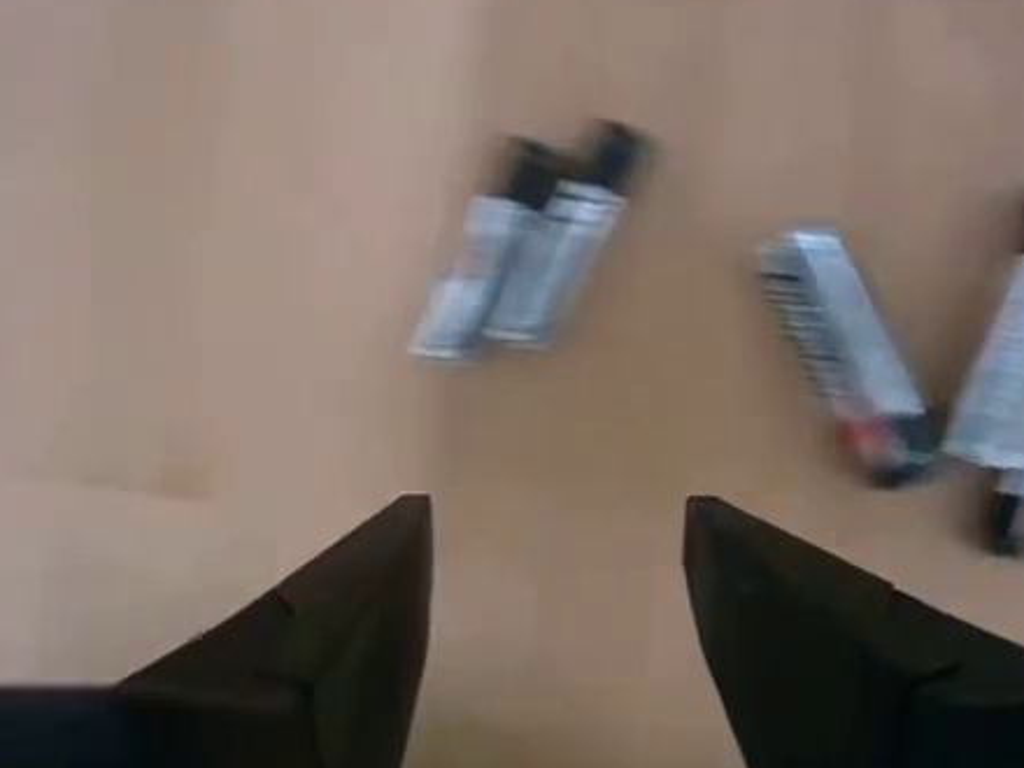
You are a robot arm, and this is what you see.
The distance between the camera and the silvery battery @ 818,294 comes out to 5.0 inches.
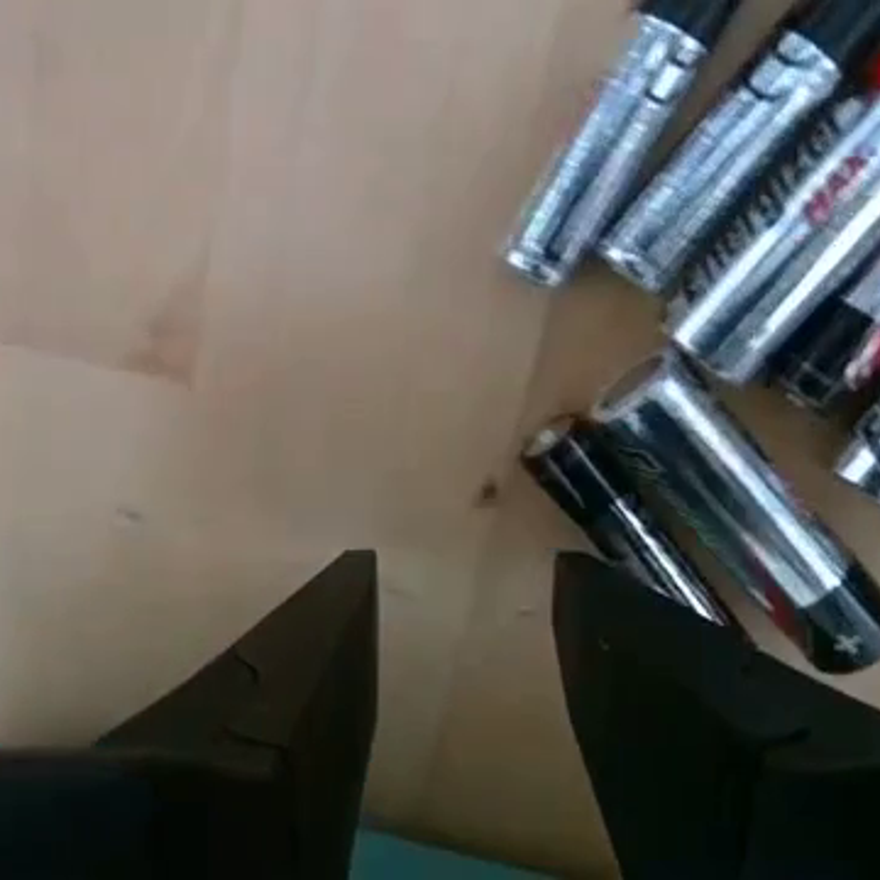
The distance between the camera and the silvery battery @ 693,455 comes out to 3.8 inches.
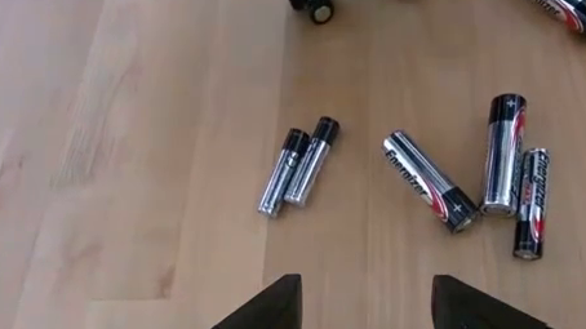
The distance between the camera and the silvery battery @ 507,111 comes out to 6.6 inches.
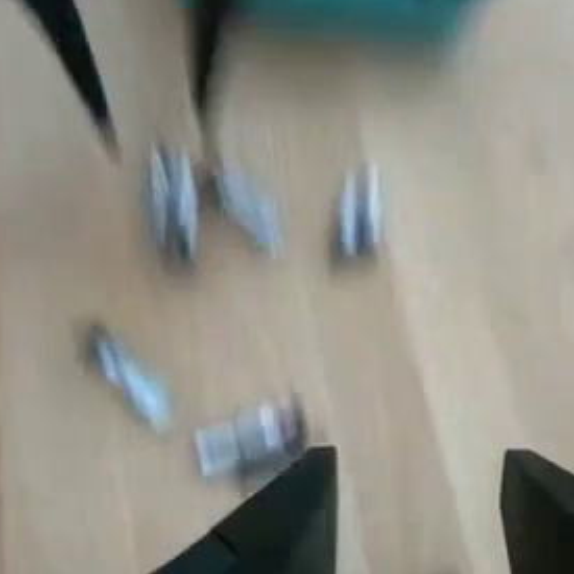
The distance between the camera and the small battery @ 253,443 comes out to 11.2 inches.
